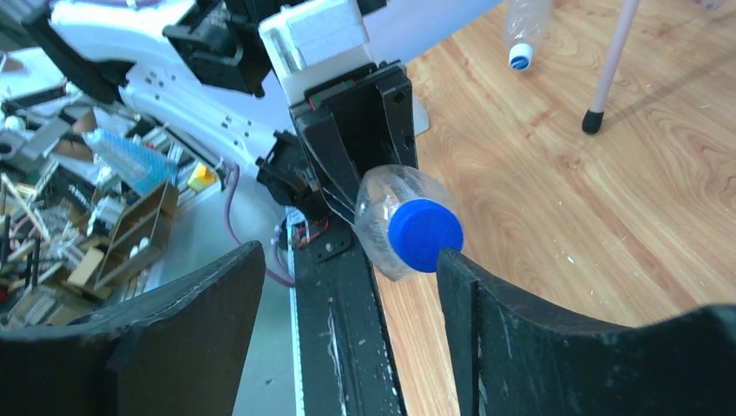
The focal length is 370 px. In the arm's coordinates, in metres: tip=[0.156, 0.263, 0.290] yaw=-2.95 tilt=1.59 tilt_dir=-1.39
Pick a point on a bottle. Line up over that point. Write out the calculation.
Bottle: pixel (407, 225)
Where the gripper would land: (509, 402)
Gap right in the image ≈ 0.022 m (as if seen from straight overhead; perspective puts the point's pixel left of the landing spot)
Gap up in the image ≈ 0.012 m
Image right, in the arm's axes = (cos(yaw), sin(yaw)) = (cos(-2.95), sin(-2.95)) = (-0.982, -0.190)
Image up, in the arm's axes = (-sin(yaw), cos(yaw)) = (0.190, -0.982)
Move = gap right × image right + gap up × image up = 0.022 × (-0.982, -0.190) + 0.012 × (0.190, -0.982) = (-0.019, -0.016) m
Target = tip + move = (0.156, 0.263) + (-0.019, -0.016) = (0.137, 0.247) m
Distance to move = √((-0.019)² + (-0.016)²) = 0.025 m
Lined up before the move (within 0.02 m)? 0.025 ≥ 0.02, so no
